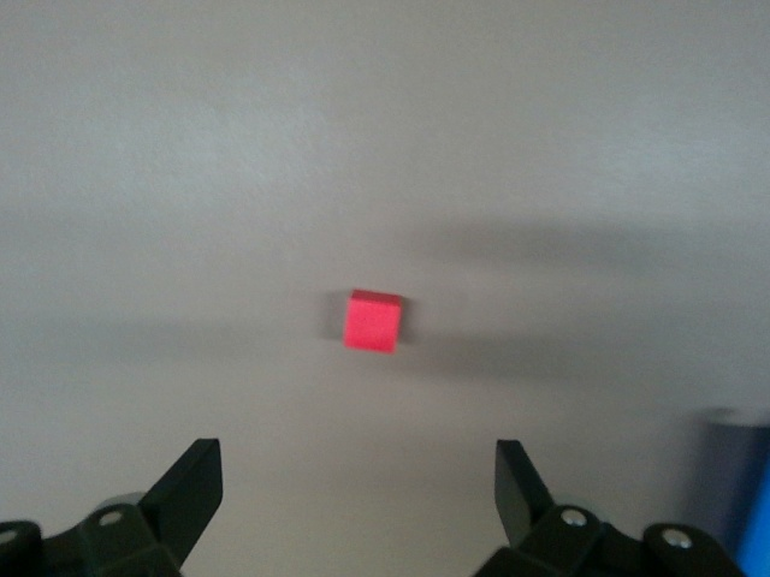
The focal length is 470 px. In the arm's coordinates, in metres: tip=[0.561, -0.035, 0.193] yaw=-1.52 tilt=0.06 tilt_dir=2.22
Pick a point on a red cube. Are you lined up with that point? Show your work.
Red cube: pixel (372, 321)
Where the gripper would land: (385, 351)
Offset right in the image ≈ -0.007 m
Offset up in the image ≈ 0.026 m
Image right, in the arm's axes = (cos(yaw), sin(yaw)) = (cos(-1.52), sin(-1.52)) = (0.051, -0.999)
Image up, in the arm's axes = (-sin(yaw), cos(yaw)) = (0.999, 0.051)
Move = offset right · image right + offset up · image up = -0.007 · (0.051, -0.999) + 0.026 · (0.999, 0.051) = (0.026, 0.008) m
Goal = tip + move = (0.561, -0.035) + (0.026, 0.008) = (0.587, -0.027) m
Length of the move = √(0.026² + 0.008²) = 0.027 m
Lined up (within 0.02 m)? 0.027 ≥ 0.02, so no
